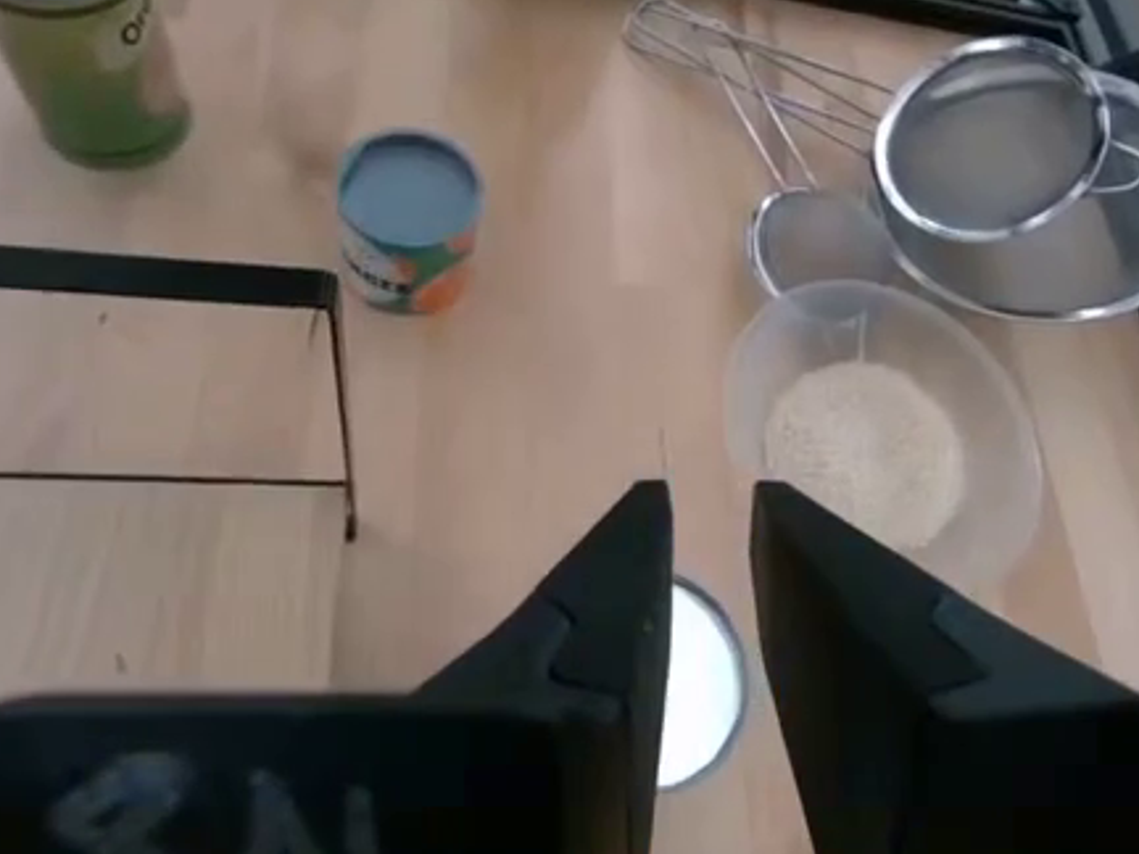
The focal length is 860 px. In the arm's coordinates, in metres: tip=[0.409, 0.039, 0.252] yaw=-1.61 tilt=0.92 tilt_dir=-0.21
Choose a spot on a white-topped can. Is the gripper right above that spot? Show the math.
White-topped can: pixel (700, 694)
Spot straight below the gripper: (510, 778)
Offset right in the picture ≈ 0.048 m
Offset up in the picture ≈ 0.015 m
Picture right, in the arm's axes = (cos(yaw), sin(yaw)) = (cos(-1.61), sin(-1.61)) = (-0.039, -0.999)
Picture up, in the arm's axes = (-sin(yaw), cos(yaw)) = (0.999, -0.039)
Move = offset right × picture right + offset up × picture up = 0.048 × (-0.039, -0.999) + 0.015 × (0.999, -0.039) = (0.013, -0.049) m
New position = tip + move = (0.409, 0.039) + (0.013, -0.049) = (0.422, -0.010) m
Length of the move = √(0.013² + (-0.049)²) = 0.051 m
Lined up (within 0.02 m)? 0.051 ≥ 0.02, so no
